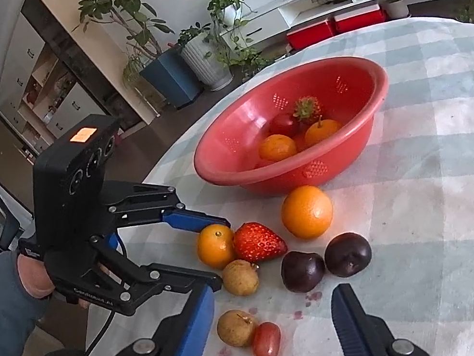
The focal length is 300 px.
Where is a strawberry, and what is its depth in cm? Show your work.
Position in the image: (254, 241)
Edges: (234, 247), (278, 235)
Size in pixels = √((278 - 234)² + (247 - 235)²) = 46 px
Real size ≈ 3.4 cm
Depth = focal length × real size / size in pixels = 300 × 3.4 / 46 = 22.2 cm
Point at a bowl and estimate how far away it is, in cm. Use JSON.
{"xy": [350, 86], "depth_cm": 27.9}
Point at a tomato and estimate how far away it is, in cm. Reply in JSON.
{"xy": [268, 332], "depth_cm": 17.6}
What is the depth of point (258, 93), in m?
0.330
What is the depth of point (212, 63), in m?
2.092
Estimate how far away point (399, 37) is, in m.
0.369
